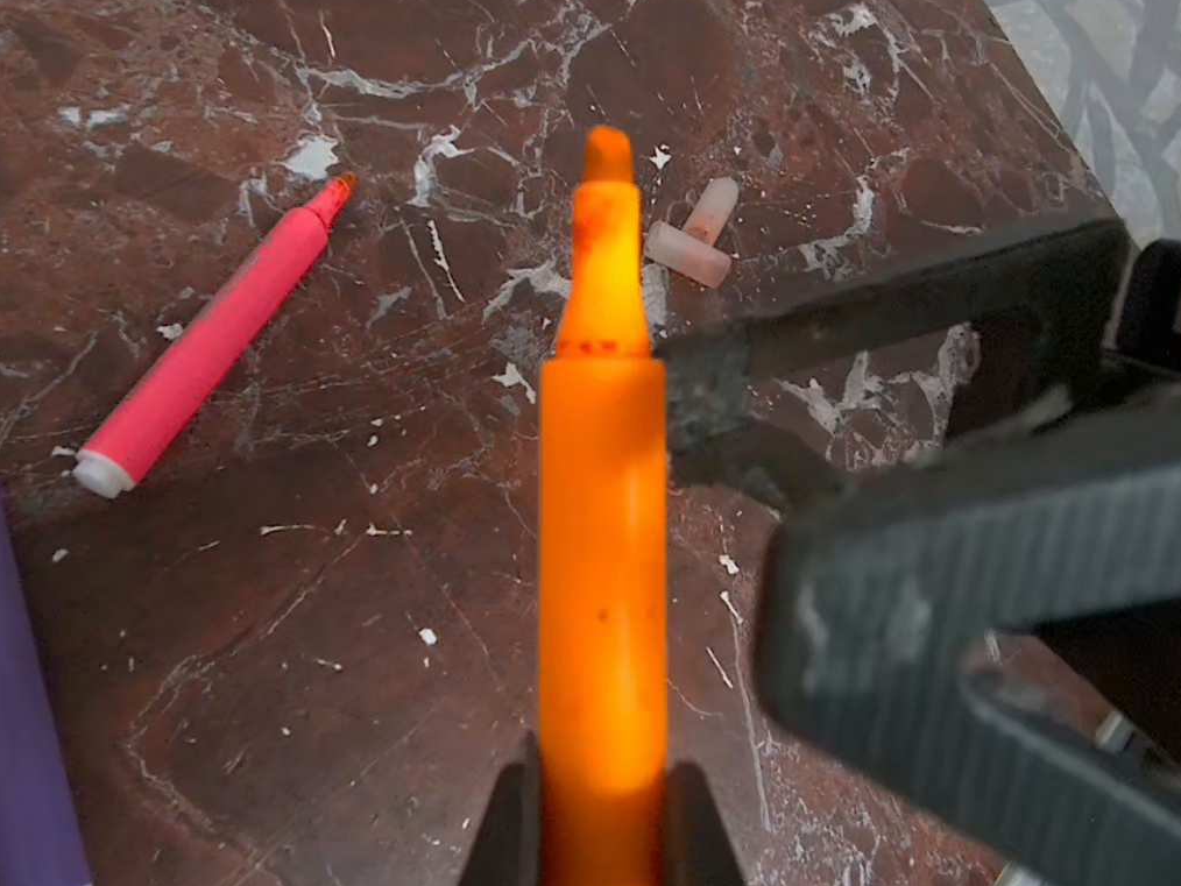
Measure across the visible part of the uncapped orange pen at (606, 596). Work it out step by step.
Physical size ≈ 1.5 cm
Edge pixels: (538, 596), (666, 596)
Apparent size = 666 − 538 = 128 px
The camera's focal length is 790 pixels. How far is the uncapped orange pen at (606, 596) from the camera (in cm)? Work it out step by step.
Depth = focal length × physical size / apparent size = 790 × 1.5 / 128 = 9.3 cm
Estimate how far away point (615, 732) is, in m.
0.086
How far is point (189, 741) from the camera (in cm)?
19.7
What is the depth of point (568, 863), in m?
0.080
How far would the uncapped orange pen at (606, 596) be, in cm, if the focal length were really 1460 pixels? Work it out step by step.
Depth = focal length × physical size / apparent size = 1460 × 1.5 / 128 = 17.1 cm
